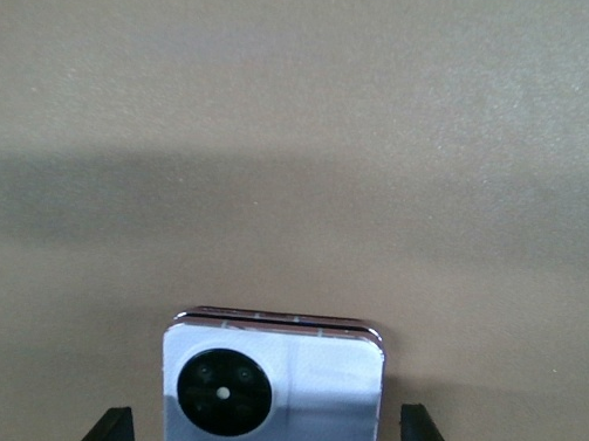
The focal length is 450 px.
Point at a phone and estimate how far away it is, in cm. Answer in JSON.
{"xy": [273, 393], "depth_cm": 14.5}
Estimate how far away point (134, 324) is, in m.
0.163
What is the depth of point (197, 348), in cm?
14.4
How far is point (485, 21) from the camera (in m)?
0.133
